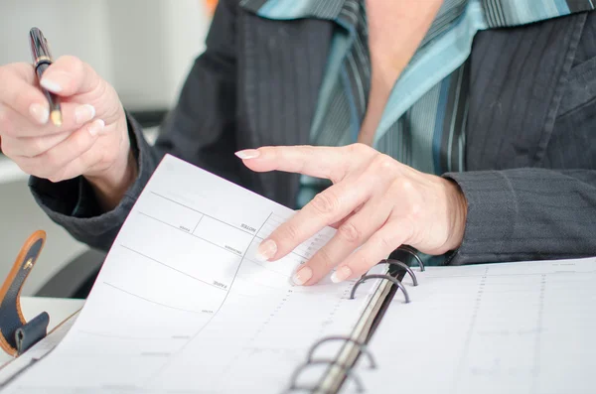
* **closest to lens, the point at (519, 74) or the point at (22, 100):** The point at (22, 100).
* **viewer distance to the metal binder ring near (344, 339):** 61.5 centimetres.
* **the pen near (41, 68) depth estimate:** 70.5 centimetres.
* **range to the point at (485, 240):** 77.0 centimetres.
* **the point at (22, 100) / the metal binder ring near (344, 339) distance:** 30.3 centimetres.
